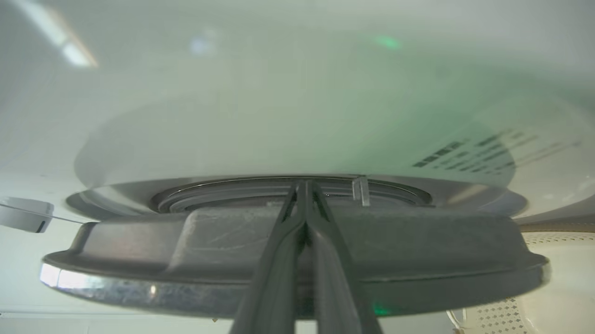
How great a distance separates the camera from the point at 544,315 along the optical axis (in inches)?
13.33

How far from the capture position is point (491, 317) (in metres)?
0.372

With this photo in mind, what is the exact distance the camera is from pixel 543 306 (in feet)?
1.119
